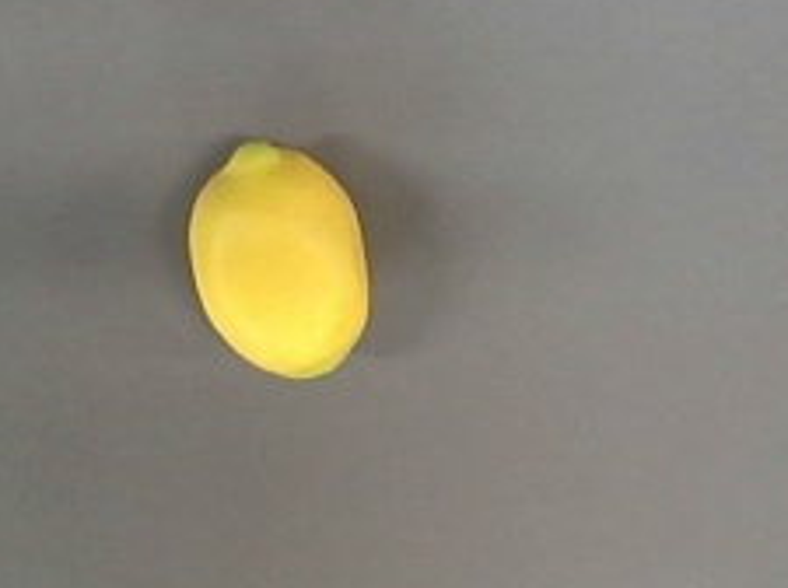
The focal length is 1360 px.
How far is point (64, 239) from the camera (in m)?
0.535
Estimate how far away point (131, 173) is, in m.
0.528
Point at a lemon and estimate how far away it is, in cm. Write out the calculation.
Pixel: (274, 243)
Edges: (278, 148), (278, 372)
Size in the image = 372 - 148 = 224 px
Physical size ~ 8.2 cm
Distance = focal length * physical size / size in the image = 1360 * 8.2 / 224 = 49.8 cm
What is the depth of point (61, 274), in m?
0.540
